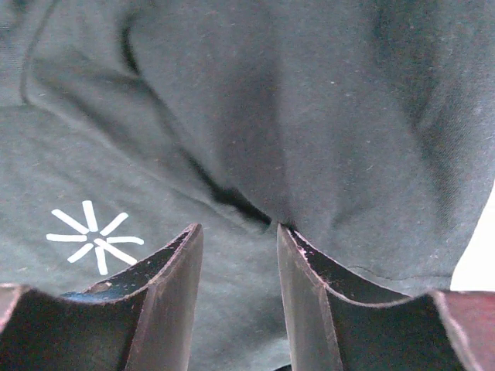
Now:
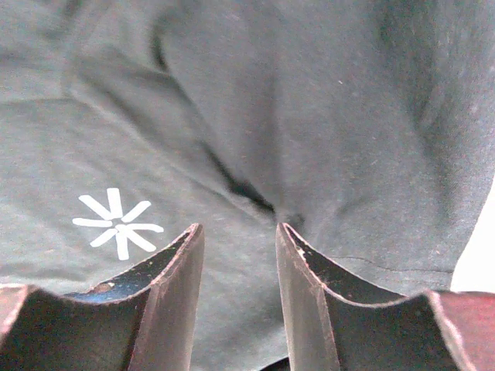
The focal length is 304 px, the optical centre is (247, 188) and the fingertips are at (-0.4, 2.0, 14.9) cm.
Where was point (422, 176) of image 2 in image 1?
[420, 180]
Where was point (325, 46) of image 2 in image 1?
[315, 44]
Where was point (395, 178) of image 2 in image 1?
[392, 184]
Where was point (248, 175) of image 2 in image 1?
[234, 182]
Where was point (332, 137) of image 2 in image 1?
[325, 141]
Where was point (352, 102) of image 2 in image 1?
[345, 104]
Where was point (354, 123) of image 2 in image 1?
[348, 126]
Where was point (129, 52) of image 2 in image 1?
[93, 53]
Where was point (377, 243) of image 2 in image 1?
[376, 252]
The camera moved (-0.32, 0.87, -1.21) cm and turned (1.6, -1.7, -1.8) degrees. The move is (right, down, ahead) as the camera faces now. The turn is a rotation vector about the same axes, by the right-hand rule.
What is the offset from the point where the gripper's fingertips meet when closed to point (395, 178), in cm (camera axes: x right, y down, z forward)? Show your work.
In image 1: (392, 184)
Lens distortion: small
Corrected for the turn = (392, 184) rotated by (-1.6, 1.7, 1.8) degrees = (403, 197)
Parallax in y = 197 - 178 = 19 px
Pixels from centre = 197 - 188 = 9 px
Depth = (focal length * move down - pixels from centre * move ahead) / parallax = (304 * 0.87 - 9 * (-1.21)) / 19 = (264.48 - (-10.89)) / 19 = 275.37 / 19 = 14.5 cm
Right of the camera = (x - centre x) * depth / focal length = (395 - 247) * 14.5 / 304 = 7.1 cm
Down from the camera = (y - centre y) * depth / focal length = (178 - 188) * 14.5 / 304 = -0.5 cm
From the fingertips = (right, down, depth) - fingertips = (7.1, -0.5, 14.5) - (-0.4, 2.0, 14.9) = (7.5, -2.5, -0.4) cm
Between the fingers? no
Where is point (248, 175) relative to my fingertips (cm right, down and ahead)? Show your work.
In image 1: (234, 182)
Lens distortion: small
Corrected for the turn = (234, 182) rotated by (-1.6, 1.7, 1.8) degrees = (243, 190)
Parallax in y = 190 - 175 = 15 px
Pixels from centre = 190 - 188 = 2 px
Depth = (focal length * move down - pixels from centre * move ahead) / parallax = (304 * 0.87 - 2 * (-1.21)) / 15 = (264.48 - (-2.42)) / 15 = 266.9 / 15 = 17.8 cm
Right of the camera = (x - centre x) * depth / focal length = (248 - 247) * 17.8 / 304 = 0.1 cm
Down from the camera = (y - centre y) * depth / focal length = (175 - 188) * 17.8 / 304 = -0.8 cm
From the fingertips = (right, down, depth) - fingertips = (0.1, -0.8, 17.8) - (-0.4, 2.0, 14.9) = (0.5, -2.8, 2.9) cm
Between the fingers? no
